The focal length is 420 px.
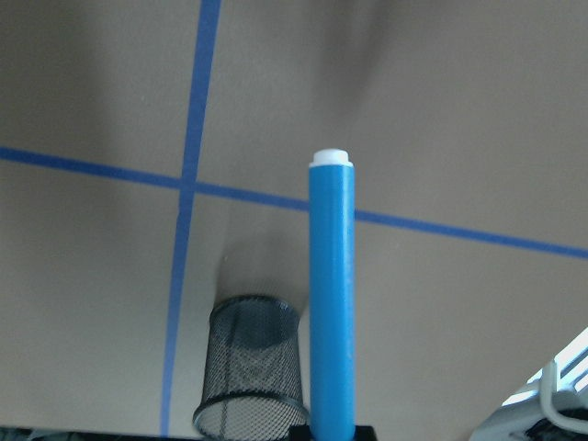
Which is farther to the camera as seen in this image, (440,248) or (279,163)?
(440,248)

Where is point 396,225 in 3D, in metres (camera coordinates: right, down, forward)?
(0.080, 0.005, 0.330)

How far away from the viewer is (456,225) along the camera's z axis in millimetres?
334

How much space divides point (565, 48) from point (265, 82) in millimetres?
178

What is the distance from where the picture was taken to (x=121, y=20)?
0.226 m

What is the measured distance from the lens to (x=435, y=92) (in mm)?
262

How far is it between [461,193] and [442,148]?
0.045 meters

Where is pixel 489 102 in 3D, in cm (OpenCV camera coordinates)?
(12.4, -7.4, 26.8)

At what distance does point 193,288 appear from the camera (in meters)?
0.365

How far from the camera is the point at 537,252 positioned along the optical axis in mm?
358

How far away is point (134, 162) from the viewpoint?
28.1 cm

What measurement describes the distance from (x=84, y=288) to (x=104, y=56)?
204 millimetres

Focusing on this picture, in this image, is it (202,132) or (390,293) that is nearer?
(202,132)

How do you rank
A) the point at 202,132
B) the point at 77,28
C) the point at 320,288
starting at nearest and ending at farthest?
the point at 320,288
the point at 77,28
the point at 202,132

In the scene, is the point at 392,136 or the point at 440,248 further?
the point at 440,248

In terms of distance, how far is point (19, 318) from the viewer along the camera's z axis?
378 mm

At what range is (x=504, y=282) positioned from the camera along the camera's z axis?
14.97 inches

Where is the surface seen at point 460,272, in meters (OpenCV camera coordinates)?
(0.145, 0.046, 0.368)

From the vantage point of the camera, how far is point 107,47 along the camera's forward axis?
0.234 meters

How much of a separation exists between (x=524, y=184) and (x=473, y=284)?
0.109 meters

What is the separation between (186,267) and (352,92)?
0.193 m

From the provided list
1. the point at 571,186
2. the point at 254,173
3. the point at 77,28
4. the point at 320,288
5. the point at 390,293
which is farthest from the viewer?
the point at 390,293

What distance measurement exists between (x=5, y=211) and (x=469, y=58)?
326 mm
